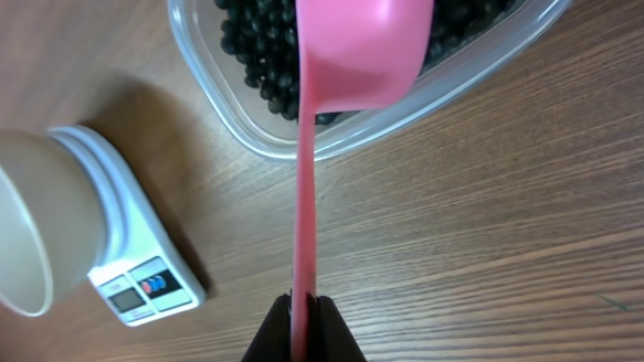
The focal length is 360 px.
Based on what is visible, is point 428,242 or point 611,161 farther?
point 428,242

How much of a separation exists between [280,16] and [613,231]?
0.649ft

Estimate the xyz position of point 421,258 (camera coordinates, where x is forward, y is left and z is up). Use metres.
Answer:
(0.234, -0.064, -0.050)

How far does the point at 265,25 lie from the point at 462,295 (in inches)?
7.78

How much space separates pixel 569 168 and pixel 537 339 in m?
0.107

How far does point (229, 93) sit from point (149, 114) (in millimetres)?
161

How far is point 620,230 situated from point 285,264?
0.210m

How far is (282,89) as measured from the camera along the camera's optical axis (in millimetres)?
183

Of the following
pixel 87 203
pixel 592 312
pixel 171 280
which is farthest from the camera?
pixel 171 280

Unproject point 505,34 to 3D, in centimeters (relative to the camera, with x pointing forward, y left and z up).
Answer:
(12.0, -6.0, 4.8)

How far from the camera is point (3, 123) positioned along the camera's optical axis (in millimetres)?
419

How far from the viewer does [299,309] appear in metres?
0.077

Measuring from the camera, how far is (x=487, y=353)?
235mm

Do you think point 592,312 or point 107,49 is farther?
point 107,49

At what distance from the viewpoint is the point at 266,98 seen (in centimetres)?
18.6

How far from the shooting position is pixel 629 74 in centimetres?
16.3

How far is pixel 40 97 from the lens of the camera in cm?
36.7

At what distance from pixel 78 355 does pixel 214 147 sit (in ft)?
1.651

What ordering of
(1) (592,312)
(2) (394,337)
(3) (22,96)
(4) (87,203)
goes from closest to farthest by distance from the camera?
1. (1) (592,312)
2. (2) (394,337)
3. (4) (87,203)
4. (3) (22,96)

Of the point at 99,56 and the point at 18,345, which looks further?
the point at 18,345

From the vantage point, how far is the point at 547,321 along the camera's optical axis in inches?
8.36

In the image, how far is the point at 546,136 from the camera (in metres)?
0.183

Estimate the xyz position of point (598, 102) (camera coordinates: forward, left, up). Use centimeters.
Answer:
(17.0, -12.7, 3.7)
